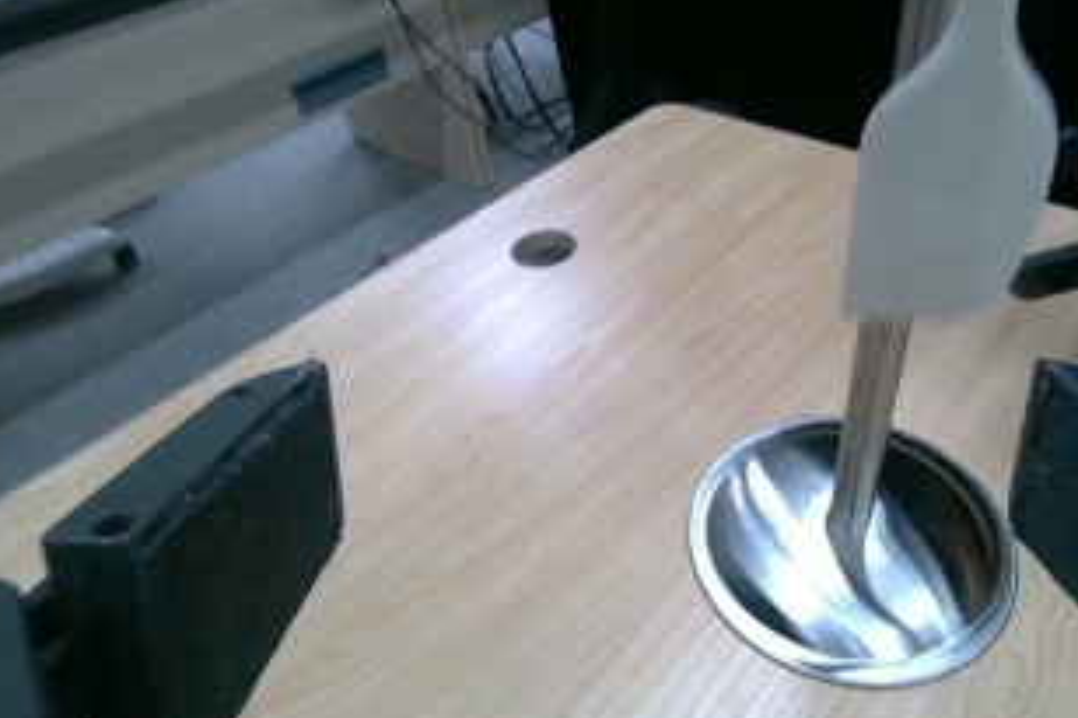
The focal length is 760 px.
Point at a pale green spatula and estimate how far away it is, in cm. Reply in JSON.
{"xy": [960, 131], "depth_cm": 17.3}
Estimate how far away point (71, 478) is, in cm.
43.8
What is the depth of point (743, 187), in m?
0.60
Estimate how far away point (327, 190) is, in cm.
190.3
